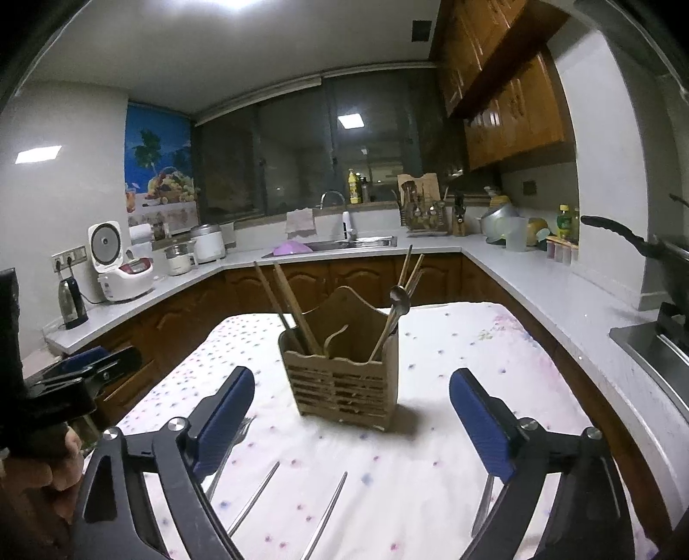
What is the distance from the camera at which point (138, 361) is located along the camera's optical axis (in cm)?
14.4

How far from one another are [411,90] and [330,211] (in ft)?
4.04

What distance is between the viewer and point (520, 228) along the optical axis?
102.8 cm

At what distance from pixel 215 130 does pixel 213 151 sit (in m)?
0.22

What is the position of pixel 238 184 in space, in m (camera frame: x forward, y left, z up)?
(2.079, 0.993, 0.999)

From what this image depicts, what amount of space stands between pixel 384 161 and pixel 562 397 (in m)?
1.96

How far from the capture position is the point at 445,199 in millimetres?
1577

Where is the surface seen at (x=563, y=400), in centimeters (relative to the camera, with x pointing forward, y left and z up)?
(29.1, -33.6, -16.4)

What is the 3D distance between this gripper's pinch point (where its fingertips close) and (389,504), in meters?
0.21

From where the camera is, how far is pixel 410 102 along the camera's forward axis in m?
1.64

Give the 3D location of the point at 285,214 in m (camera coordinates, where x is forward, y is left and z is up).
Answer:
(1.951, 0.499, 0.632)

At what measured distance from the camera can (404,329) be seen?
0.60 meters

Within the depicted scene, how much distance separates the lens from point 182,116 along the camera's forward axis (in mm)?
1700

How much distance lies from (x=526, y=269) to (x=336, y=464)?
0.85 meters

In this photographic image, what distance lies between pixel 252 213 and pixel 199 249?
2.155ft

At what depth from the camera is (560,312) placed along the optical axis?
0.45m

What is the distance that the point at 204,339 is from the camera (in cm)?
135.5

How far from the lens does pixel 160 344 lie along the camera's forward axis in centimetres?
102.6

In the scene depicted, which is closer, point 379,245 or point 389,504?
point 389,504

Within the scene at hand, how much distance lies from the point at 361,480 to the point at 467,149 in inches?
81.69

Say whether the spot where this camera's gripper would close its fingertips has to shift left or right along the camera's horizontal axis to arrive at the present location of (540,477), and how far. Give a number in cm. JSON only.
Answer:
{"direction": "right", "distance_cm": 5.1}

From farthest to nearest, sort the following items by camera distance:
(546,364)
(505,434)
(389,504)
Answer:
(546,364) → (389,504) → (505,434)

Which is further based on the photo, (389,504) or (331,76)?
(331,76)

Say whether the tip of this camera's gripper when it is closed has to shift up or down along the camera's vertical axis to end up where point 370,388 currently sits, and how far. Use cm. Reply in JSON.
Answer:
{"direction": "down", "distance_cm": 7.7}

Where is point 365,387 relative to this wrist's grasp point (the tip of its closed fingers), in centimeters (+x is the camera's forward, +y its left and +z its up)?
(18.7, -1.8, -7.6)

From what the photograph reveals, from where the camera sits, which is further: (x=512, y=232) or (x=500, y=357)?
(x=512, y=232)

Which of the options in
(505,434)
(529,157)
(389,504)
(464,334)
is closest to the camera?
(505,434)
